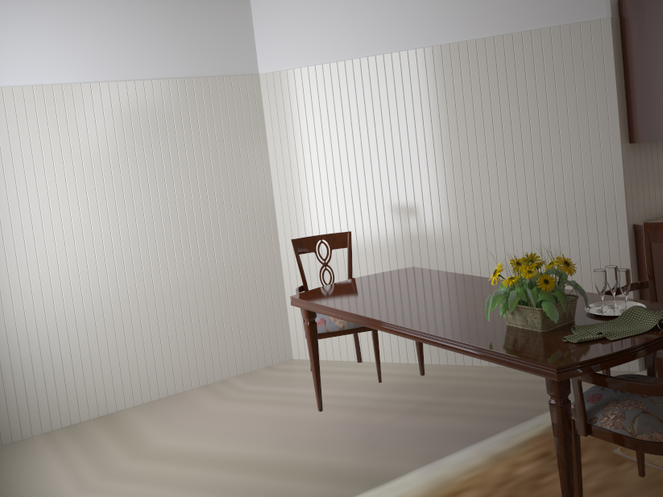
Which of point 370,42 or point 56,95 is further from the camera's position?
point 370,42

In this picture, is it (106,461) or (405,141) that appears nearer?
(106,461)

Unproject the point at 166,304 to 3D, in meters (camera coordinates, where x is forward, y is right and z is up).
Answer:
(4.47, -1.02, -0.34)

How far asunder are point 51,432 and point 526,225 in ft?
9.66

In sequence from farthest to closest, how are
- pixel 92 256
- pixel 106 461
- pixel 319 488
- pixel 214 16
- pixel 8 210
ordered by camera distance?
pixel 214 16, pixel 92 256, pixel 8 210, pixel 106 461, pixel 319 488

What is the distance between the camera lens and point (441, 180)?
168 inches

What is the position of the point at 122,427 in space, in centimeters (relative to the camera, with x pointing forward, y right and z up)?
(409, -116, -99)

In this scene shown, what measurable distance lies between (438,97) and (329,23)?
2.82 feet

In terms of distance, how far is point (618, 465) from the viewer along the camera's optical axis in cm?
300

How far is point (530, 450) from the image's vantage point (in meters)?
3.22

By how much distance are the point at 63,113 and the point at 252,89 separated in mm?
1214

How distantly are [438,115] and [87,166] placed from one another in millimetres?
2087

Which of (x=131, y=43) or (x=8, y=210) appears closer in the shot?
(x=8, y=210)

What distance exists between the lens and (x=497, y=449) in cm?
327

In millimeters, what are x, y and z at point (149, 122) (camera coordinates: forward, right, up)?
(4320, -1111, 772)

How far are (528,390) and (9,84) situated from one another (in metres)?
3.30

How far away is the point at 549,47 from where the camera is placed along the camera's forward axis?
12.7 ft

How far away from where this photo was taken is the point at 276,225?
15.9ft

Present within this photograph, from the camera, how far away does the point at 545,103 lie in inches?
155

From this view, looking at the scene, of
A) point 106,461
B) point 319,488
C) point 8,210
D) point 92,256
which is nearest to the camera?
point 319,488

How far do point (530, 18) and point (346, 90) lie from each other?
47.1 inches

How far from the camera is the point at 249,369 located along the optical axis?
4.80 metres

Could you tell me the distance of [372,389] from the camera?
13.8ft
